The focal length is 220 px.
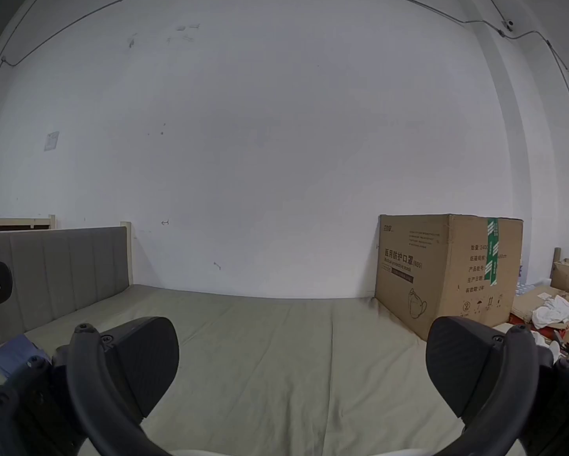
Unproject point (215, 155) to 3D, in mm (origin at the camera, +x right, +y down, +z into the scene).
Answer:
(-397, -409, 1195)

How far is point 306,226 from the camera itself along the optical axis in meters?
1.23

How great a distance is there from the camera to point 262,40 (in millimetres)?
1161

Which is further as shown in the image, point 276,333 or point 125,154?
point 125,154

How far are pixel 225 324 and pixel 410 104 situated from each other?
5.500 ft

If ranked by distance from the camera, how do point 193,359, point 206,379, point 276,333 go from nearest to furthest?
point 206,379 → point 193,359 → point 276,333

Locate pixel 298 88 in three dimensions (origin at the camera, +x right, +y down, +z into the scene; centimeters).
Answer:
(7.4, -84.9, 118.4)

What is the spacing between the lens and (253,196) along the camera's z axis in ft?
3.97

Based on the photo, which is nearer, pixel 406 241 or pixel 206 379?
pixel 206 379

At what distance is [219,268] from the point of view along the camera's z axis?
1.22 m

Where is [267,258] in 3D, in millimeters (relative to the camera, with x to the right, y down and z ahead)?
(-95, 168, 1227)

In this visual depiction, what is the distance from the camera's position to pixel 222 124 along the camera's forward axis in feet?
3.90

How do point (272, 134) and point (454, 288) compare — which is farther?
point (272, 134)

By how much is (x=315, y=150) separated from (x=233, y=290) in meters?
0.92

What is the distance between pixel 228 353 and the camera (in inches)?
25.57

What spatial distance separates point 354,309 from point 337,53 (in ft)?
5.24

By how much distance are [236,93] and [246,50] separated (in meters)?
0.36

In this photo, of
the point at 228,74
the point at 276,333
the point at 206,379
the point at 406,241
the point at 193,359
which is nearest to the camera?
the point at 206,379

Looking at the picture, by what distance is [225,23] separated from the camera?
1.15m

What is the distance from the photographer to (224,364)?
0.58m

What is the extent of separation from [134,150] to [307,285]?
1371 mm

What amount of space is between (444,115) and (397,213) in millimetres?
862

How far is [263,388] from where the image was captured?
19.32 inches
